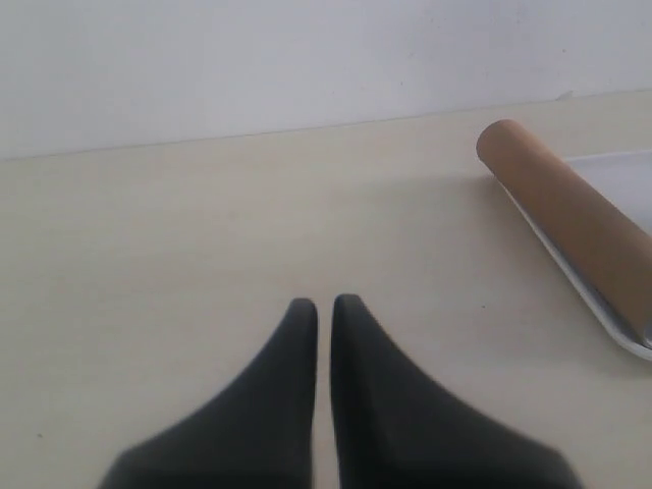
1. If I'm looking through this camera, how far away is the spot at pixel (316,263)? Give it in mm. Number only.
429
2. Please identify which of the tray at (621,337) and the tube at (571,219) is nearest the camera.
tray
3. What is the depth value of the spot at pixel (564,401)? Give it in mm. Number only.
298
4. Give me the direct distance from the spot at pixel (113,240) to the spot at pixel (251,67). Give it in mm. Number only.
275
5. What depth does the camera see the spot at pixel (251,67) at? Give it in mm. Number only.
625
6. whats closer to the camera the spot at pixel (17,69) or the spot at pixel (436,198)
spot at pixel (436,198)
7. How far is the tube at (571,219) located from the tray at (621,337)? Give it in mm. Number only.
94
